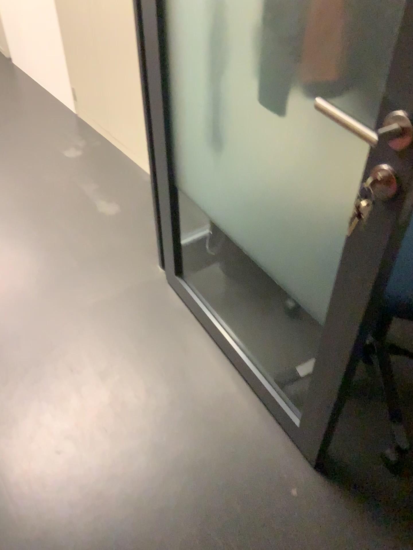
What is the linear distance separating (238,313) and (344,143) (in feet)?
3.53

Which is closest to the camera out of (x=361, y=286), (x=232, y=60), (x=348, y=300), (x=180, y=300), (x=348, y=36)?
(x=348, y=36)

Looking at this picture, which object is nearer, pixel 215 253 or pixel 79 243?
pixel 215 253

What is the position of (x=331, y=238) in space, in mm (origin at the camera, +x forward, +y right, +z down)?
(926, 253, -62)

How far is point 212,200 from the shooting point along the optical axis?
4.35ft

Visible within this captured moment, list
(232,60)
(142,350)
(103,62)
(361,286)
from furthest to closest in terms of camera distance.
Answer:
(103,62), (142,350), (232,60), (361,286)

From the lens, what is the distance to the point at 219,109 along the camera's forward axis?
1.20m

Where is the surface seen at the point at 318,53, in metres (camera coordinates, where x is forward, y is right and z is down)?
(0.79, 0.19, -0.37)

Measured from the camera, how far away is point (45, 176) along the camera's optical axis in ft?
8.52

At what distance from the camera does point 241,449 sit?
54.3 inches

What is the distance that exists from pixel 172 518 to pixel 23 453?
1.61ft

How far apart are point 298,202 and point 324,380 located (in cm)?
43

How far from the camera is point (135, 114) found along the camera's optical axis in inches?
95.2

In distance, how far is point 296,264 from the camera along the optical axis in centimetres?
106

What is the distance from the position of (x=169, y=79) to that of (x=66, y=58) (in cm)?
206

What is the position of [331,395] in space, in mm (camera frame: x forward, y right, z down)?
(1097, 300, 301)

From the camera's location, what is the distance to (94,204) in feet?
7.79

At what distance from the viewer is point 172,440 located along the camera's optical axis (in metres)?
1.40

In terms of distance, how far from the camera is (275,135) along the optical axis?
3.16 feet

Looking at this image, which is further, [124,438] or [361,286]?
[124,438]

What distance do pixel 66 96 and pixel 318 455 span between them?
2994mm

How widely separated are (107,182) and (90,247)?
57 cm

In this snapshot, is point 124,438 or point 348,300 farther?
point 124,438
